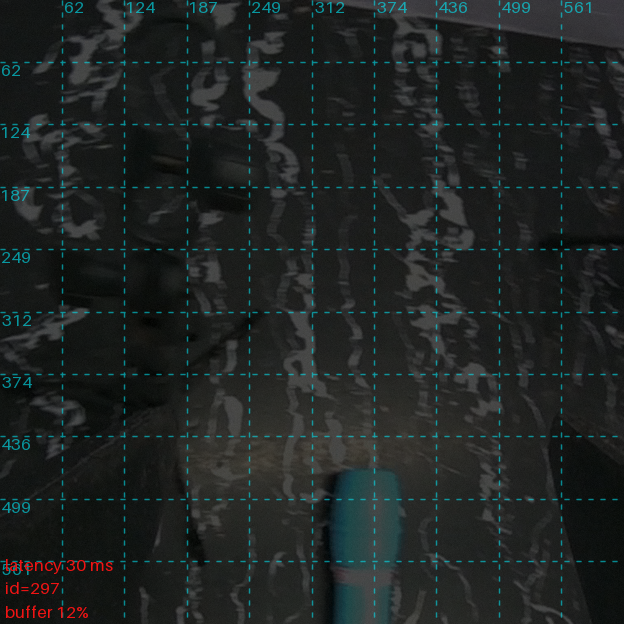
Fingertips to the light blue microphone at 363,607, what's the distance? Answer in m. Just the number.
0.280

